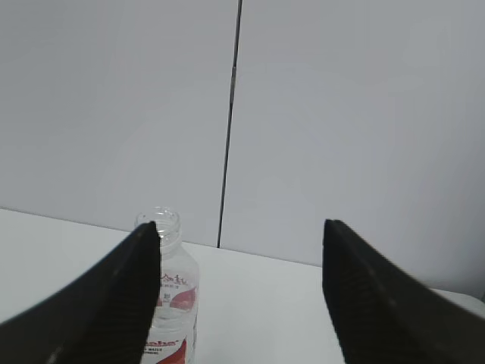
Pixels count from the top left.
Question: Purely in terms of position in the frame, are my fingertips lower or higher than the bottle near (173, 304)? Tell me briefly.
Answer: The fingertips are higher in the frame.

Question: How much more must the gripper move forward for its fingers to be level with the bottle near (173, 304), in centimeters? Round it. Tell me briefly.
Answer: Roughly 10 centimetres.

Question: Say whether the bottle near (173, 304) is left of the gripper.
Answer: yes

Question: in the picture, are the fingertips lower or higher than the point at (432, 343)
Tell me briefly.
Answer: In the picture, the fingertips appear higher than the point at (432, 343).

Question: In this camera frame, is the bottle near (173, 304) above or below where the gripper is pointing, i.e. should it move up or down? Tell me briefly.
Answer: Down in the wrist-cam view.

